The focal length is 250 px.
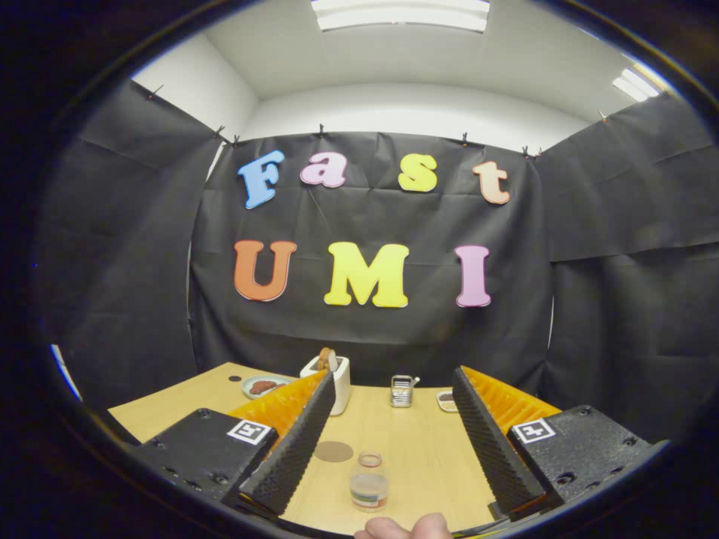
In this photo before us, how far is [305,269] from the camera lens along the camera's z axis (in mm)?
1045

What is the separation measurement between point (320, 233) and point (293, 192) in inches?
12.51

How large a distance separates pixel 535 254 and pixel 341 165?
3.509 feet

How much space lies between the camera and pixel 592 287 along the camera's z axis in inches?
25.39

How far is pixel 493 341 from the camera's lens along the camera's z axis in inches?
34.49

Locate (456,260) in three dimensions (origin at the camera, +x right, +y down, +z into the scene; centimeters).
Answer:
(40.3, -4.8, 97.1)

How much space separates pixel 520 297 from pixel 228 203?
1565mm

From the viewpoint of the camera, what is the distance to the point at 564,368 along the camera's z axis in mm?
684

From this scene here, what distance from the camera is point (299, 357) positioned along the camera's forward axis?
0.955 m

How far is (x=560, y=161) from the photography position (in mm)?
827

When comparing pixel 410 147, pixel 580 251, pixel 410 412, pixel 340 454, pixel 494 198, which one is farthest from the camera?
pixel 410 147

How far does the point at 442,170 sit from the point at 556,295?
0.893 meters

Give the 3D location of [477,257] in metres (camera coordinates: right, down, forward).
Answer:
(0.496, -0.061, 0.955)

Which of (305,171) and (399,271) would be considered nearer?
(399,271)

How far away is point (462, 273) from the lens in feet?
3.116

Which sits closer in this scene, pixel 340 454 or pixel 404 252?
pixel 340 454

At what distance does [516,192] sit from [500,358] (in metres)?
0.919

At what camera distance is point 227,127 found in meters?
1.302

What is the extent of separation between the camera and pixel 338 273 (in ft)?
3.356

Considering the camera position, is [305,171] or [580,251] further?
[305,171]

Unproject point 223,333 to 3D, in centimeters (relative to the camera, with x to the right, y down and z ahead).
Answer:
(-67.3, 34.2, 102.8)

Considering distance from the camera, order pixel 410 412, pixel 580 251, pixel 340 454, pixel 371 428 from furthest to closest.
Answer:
pixel 580 251 → pixel 410 412 → pixel 371 428 → pixel 340 454

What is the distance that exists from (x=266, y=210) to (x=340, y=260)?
1.654ft
